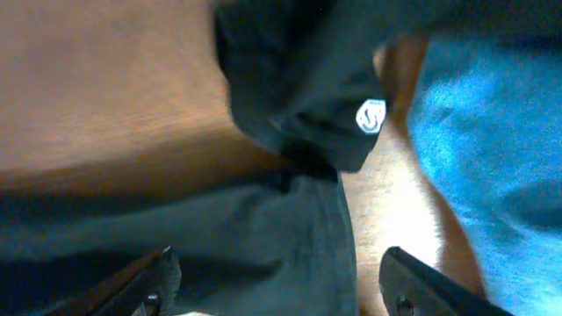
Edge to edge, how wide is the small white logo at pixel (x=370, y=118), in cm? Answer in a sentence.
The breadth of the small white logo at pixel (x=370, y=118) is about 1.7 centimetres.
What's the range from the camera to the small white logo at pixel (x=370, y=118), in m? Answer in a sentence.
The small white logo at pixel (x=370, y=118) sits 0.159 metres from the camera.
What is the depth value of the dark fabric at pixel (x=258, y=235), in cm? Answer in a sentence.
The dark fabric at pixel (x=258, y=235) appears at a camera distance of 19.6 centimetres.
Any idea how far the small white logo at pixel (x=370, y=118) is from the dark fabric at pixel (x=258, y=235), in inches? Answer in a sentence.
The distance from the small white logo at pixel (x=370, y=118) to the dark fabric at pixel (x=258, y=235) is 4.2 inches.
